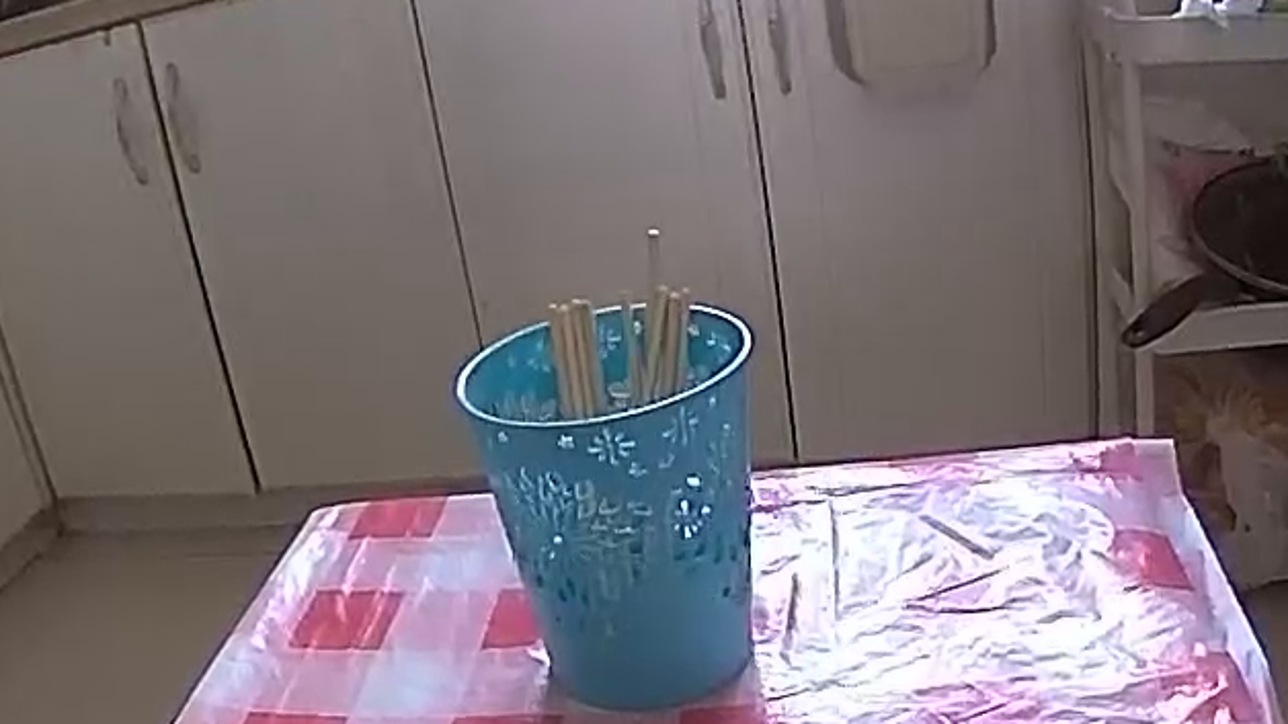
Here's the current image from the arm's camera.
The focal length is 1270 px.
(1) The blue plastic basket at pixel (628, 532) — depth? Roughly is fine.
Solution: About 21 inches
